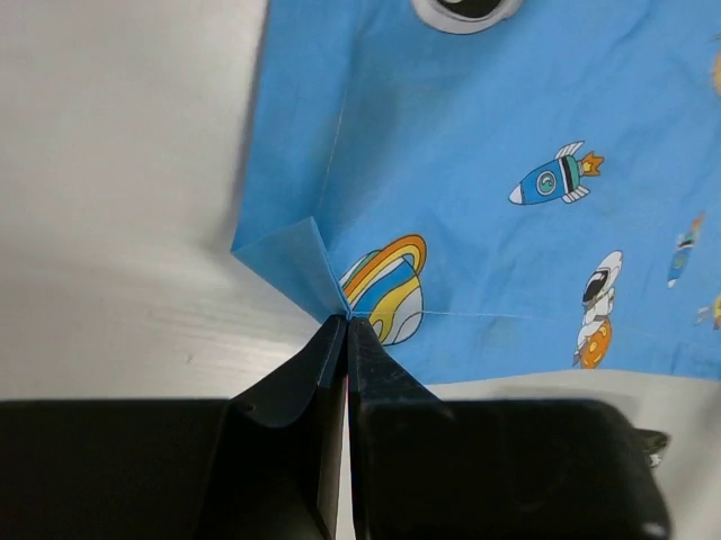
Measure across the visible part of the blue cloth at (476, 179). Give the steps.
Physical size ≈ 17.2 cm
Edges: (476, 34), (476, 378)
Size in pixels = 378 − 34 = 344 px
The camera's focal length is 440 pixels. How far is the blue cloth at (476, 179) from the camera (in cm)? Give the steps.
Distance from the camera = focal length × physical size ÷ size in pixels = 440 × 17.2 ÷ 344 = 22.0 cm
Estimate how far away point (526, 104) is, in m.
0.20
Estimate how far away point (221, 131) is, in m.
0.16
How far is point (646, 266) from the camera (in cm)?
28.7
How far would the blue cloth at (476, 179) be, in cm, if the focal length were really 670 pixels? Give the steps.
Distance from the camera = focal length × physical size ÷ size in pixels = 670 × 17.2 ÷ 344 = 33.5 cm
